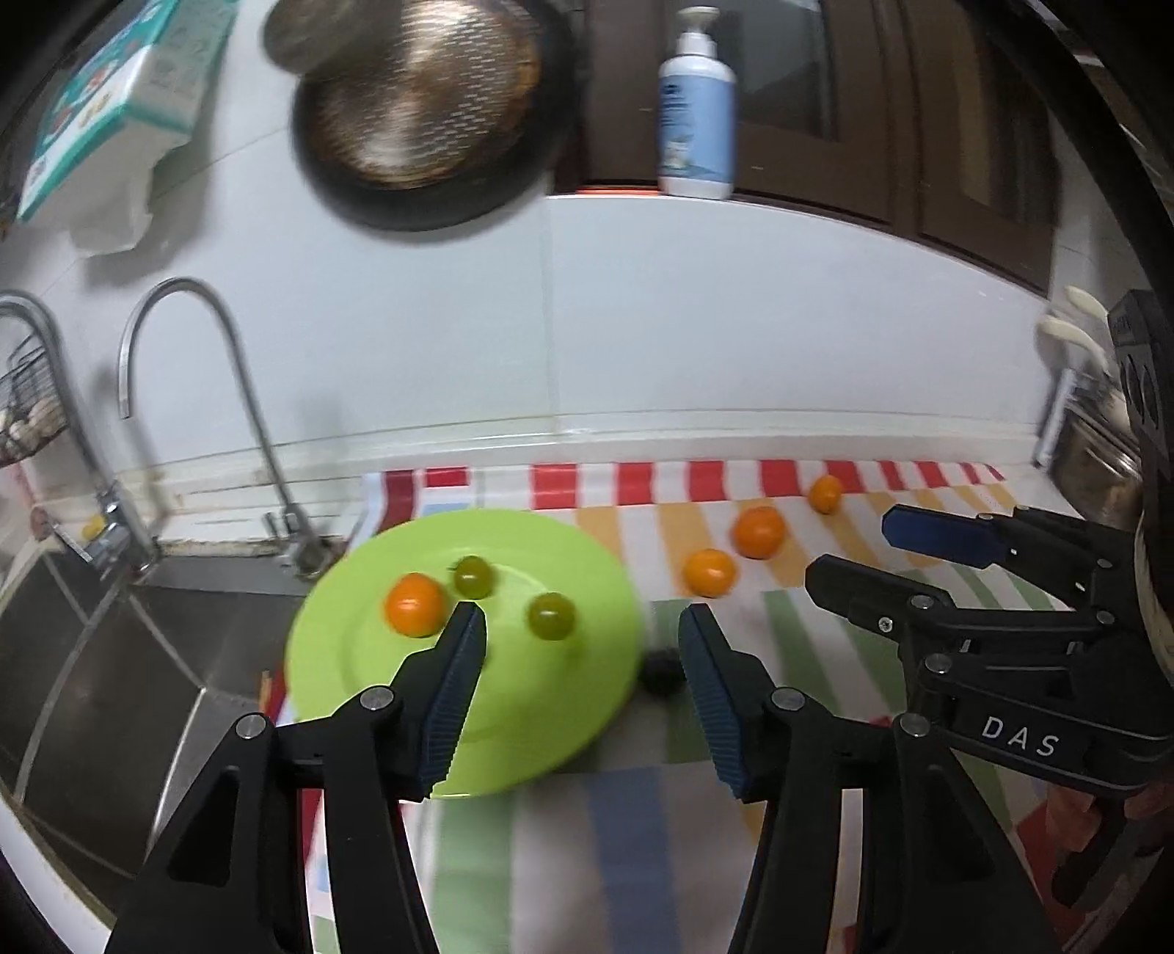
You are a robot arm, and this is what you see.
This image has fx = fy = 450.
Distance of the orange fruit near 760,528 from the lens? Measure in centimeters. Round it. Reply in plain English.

30cm.

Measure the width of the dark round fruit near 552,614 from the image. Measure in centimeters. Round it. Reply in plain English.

Approximately 3cm.

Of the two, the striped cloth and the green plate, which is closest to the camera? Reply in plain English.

That would be the striped cloth.

